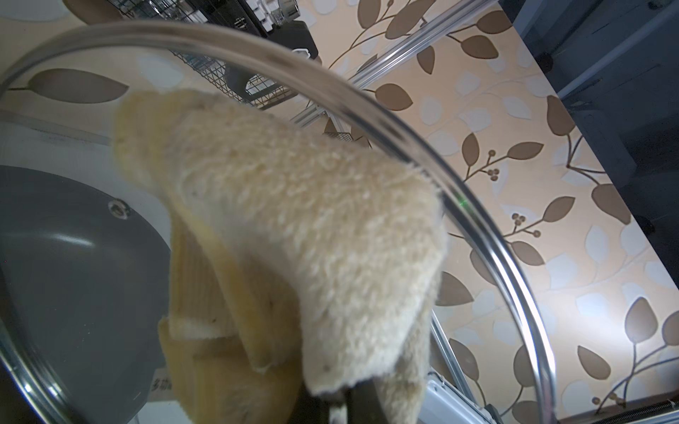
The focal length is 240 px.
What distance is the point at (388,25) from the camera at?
It's about 59.5 centimetres away.

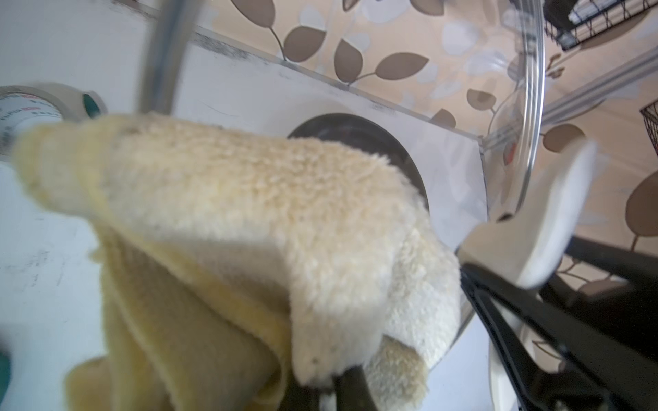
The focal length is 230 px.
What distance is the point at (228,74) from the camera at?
It's about 44.2 centimetres away.

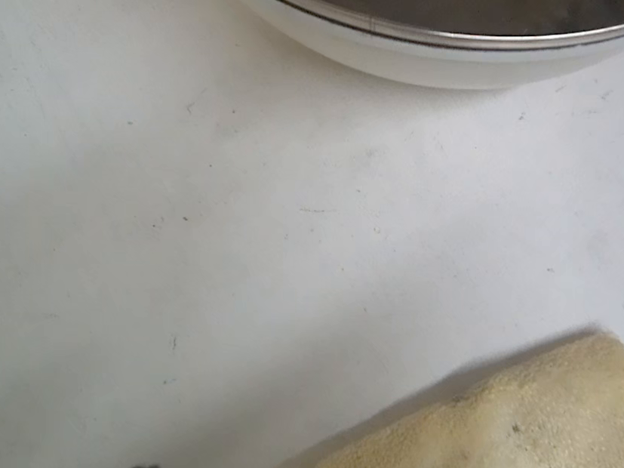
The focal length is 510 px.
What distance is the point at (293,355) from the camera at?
It's about 22.0 centimetres away.

